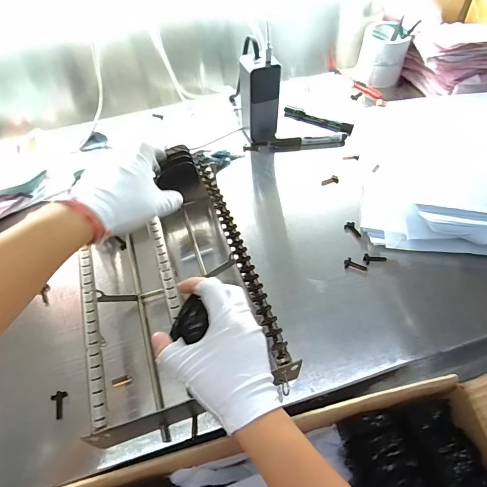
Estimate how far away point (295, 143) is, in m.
0.623
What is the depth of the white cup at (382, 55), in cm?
72.8
